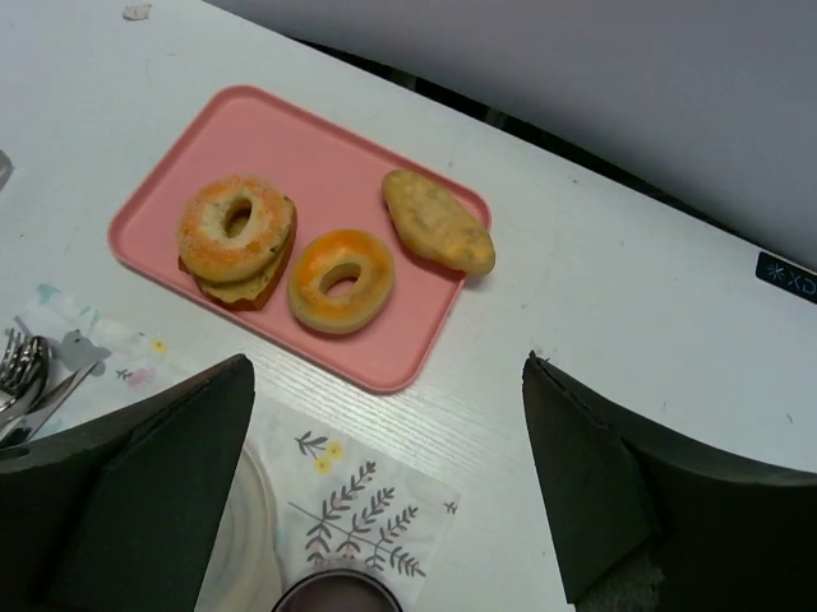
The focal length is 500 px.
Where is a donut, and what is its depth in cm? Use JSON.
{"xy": [338, 255], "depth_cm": 42.5}
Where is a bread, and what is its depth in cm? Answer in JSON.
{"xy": [435, 226], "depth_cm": 44.2}
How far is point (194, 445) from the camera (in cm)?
10.7
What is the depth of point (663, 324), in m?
0.48
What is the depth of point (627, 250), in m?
0.50
